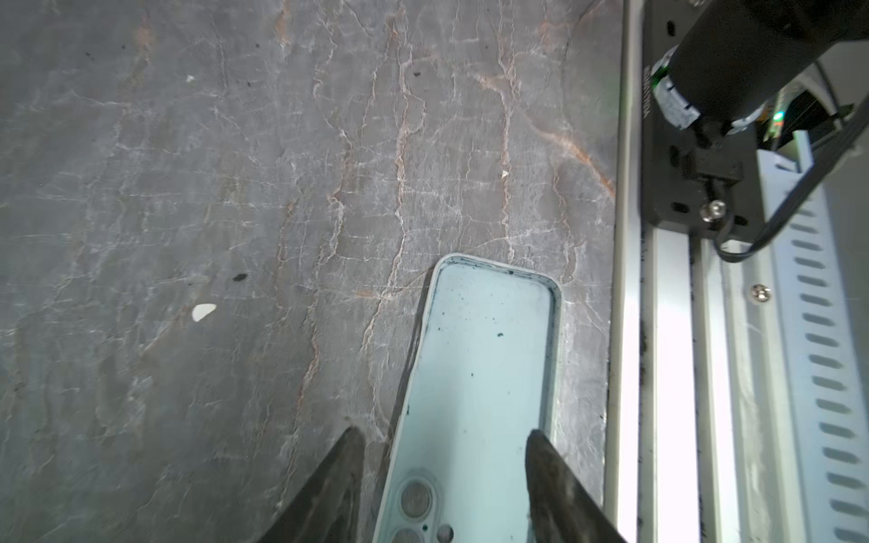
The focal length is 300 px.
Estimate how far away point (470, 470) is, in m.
0.146
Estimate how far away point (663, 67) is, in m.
0.206
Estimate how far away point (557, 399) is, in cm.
15.9
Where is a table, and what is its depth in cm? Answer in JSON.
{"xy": [236, 188], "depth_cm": 19.1}
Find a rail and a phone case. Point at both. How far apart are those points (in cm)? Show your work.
Rail: pixel (668, 329), depth ≈ 17.1 cm
Phone case: pixel (484, 358), depth ≈ 16.2 cm
Difference in the image plane ≈ 10.5 cm
Depth difference = 17.1 - 16.2 = 0.9 cm
Straight-line distance = √(difference in the image plane² + depth difference²) = √(10.5² + 0.9²) = 10.5 cm
